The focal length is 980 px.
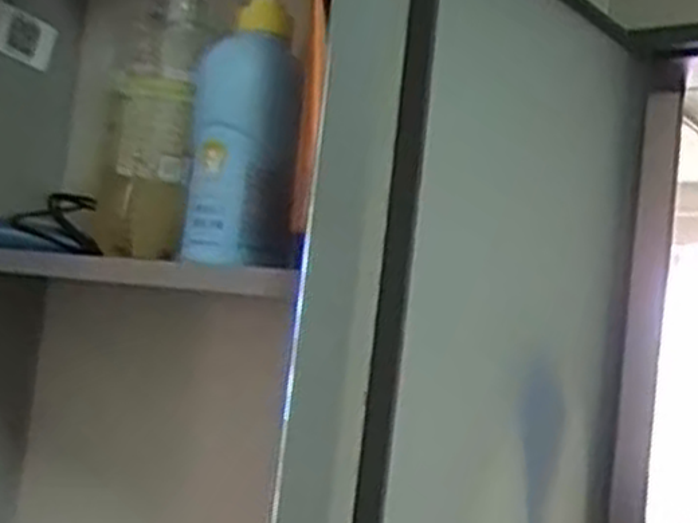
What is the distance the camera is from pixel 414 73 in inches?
52.41

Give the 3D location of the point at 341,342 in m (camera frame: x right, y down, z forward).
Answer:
(-0.009, 0.096, 1.167)

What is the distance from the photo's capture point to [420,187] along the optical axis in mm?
1277

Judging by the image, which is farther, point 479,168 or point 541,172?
point 541,172

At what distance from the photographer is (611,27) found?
1828 mm

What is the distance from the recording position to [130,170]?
67.8 cm

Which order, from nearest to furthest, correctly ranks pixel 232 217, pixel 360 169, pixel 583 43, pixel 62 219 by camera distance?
pixel 232 217 < pixel 62 219 < pixel 360 169 < pixel 583 43

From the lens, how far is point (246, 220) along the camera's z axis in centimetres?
64.5

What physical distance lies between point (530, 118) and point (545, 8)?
223mm

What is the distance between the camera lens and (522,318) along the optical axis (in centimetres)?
156.3

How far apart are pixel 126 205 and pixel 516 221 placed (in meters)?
0.928

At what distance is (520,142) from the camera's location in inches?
59.69

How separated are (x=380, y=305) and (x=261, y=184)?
649 mm

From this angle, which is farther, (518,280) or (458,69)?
(518,280)

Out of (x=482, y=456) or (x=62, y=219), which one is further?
(x=482, y=456)

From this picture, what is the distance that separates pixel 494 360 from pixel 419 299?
0.828 ft

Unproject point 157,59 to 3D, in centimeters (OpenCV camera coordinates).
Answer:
(-14.2, -15.0, 72.3)

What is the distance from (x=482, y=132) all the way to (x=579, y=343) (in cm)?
49.4

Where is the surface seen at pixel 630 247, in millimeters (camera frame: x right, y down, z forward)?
(524, -26, 1849)

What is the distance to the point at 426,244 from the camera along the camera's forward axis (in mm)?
1309

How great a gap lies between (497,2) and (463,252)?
39.5cm

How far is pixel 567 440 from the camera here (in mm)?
1689

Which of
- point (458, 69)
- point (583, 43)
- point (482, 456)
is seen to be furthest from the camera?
point (583, 43)
